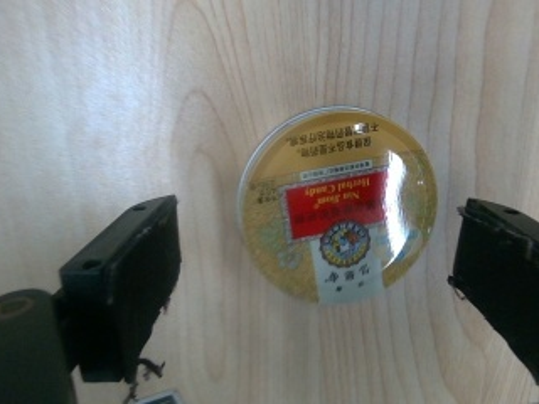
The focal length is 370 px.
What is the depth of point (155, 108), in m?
0.130
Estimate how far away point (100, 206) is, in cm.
13.7
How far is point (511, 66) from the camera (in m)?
0.143
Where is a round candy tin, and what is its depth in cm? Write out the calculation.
Pixel: (339, 189)
Opposite edges: (238, 204), (435, 204)
Apparent size = 435 - 238 = 197 px
Actual size ≈ 7.1 cm
Depth = focal length · actual size / apparent size = 370 · 7.1 / 197 = 13.3 cm
